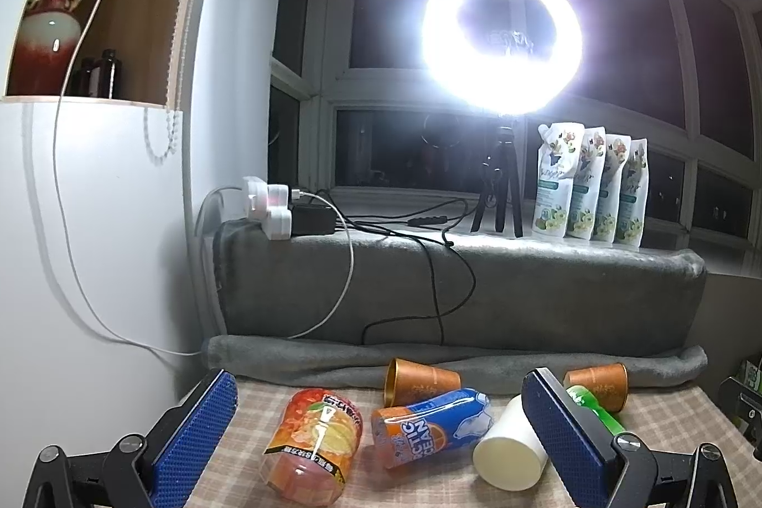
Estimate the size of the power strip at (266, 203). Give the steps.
Real span: about 7.7 cm
Edge pixels: (265, 182), (269, 239)
Span in pixels = sqrt((269 - 265)^2 + (239 - 182)^2) = 57 px
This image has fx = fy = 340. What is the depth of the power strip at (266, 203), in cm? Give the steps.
Distance from the camera = focal length * real span / span in pixels = 340 * 7.7 / 57 = 45.9 cm
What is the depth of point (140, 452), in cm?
5.8
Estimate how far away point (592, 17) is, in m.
0.871
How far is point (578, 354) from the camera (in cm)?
43.5
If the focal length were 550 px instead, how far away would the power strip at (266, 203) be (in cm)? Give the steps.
Distance from the camera = focal length * real span / span in pixels = 550 * 7.7 / 57 = 74.3 cm
